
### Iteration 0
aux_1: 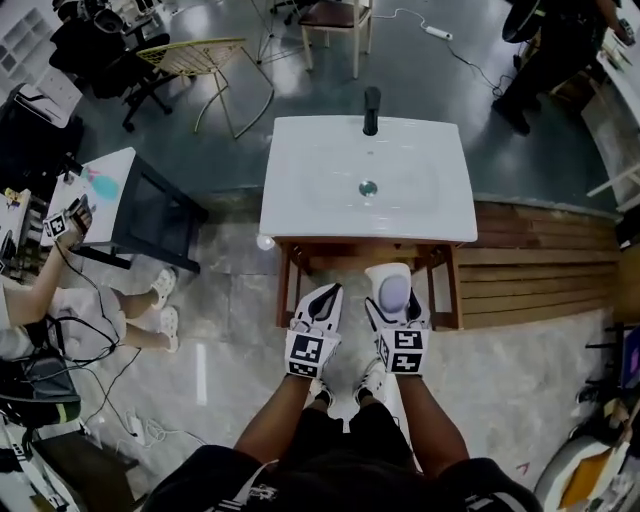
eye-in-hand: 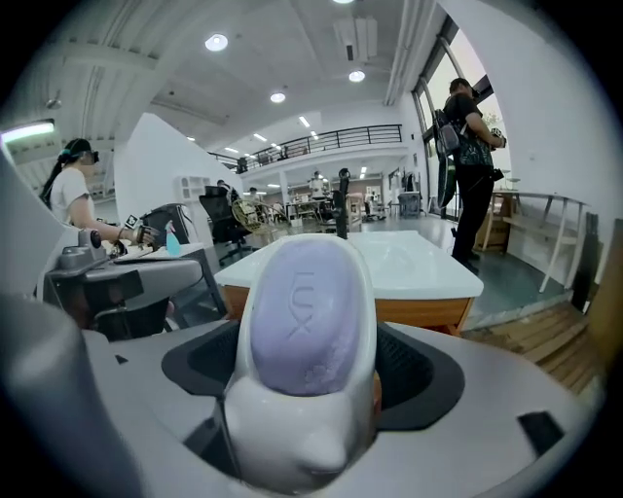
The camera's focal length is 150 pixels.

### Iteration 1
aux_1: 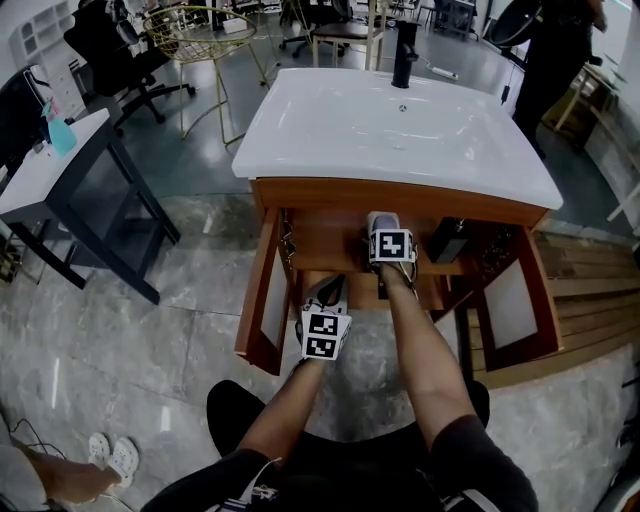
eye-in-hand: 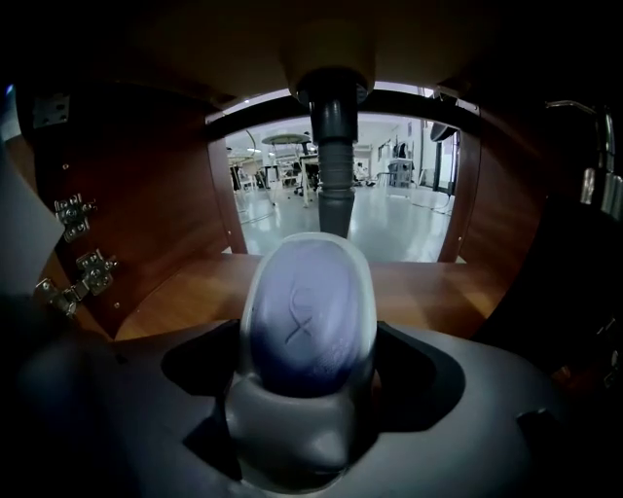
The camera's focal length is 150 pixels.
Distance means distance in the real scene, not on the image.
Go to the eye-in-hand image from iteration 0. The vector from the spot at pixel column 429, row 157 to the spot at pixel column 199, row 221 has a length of 6.85 m.
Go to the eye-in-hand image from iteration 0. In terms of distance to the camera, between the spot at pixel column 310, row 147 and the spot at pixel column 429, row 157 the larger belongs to the spot at pixel column 310, row 147.
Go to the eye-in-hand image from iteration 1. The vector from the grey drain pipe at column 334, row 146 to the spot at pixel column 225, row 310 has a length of 0.20 m.
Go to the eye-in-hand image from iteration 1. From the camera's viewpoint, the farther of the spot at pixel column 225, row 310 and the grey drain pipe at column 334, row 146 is the spot at pixel column 225, row 310.
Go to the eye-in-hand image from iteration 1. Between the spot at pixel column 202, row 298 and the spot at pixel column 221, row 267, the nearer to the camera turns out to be the spot at pixel column 202, row 298.
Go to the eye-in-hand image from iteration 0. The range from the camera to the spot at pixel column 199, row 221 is 3.15 m.
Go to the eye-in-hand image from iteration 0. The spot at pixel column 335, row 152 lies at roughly 4.94 m from the camera.
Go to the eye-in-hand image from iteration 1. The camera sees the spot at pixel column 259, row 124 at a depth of 0.25 m.
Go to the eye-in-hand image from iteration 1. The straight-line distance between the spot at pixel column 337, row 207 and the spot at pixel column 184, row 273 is 0.27 m.
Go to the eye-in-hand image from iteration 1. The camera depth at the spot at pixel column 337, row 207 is 0.13 m.
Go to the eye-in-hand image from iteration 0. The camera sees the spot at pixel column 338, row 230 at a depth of 0.55 m.
